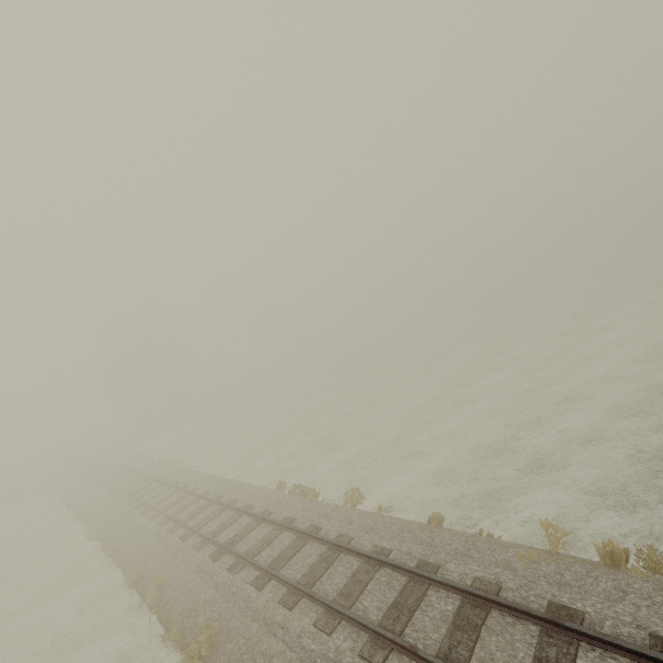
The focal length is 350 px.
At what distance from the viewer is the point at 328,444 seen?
2143cm

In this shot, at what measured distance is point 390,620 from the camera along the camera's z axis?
24.1 ft

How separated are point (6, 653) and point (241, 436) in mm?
17816

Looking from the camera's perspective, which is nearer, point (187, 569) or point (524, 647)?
point (524, 647)

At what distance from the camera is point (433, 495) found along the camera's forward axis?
1281 cm

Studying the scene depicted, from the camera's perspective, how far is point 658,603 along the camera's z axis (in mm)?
6142

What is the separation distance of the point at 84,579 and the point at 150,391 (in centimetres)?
3260

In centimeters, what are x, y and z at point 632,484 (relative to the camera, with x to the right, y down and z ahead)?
(838, 429, 989)

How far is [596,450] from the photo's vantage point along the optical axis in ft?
38.9

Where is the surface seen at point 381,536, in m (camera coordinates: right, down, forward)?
(1.43, 5.89, 10.09)

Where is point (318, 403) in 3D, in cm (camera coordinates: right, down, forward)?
(-121, 652, 3132)

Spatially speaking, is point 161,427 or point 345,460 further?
point 161,427

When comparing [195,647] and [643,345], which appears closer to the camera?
[195,647]

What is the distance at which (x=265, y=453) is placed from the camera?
78.4ft

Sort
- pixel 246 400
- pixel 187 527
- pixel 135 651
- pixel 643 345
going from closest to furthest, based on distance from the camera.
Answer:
pixel 135 651 < pixel 187 527 < pixel 643 345 < pixel 246 400

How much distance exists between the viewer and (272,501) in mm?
14560

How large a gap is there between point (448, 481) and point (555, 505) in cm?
376

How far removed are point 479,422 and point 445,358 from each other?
1325 centimetres

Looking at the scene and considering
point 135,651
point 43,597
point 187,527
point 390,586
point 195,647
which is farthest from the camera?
point 43,597
